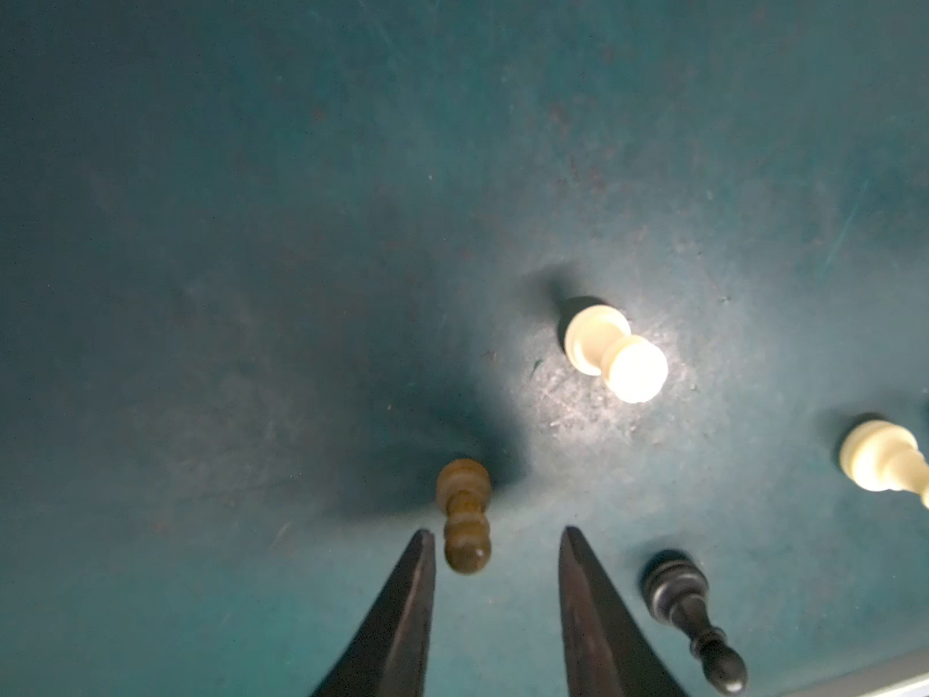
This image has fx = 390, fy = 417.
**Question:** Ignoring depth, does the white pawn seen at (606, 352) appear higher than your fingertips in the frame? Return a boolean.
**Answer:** True.

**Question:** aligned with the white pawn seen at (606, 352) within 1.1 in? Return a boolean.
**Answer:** False

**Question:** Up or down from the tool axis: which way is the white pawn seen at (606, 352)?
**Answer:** Up.

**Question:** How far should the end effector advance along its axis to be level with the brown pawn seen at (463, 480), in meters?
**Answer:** 0.014 m.

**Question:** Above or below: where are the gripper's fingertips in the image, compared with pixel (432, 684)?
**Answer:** Above.

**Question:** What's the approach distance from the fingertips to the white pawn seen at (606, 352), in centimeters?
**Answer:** 1.2 cm.

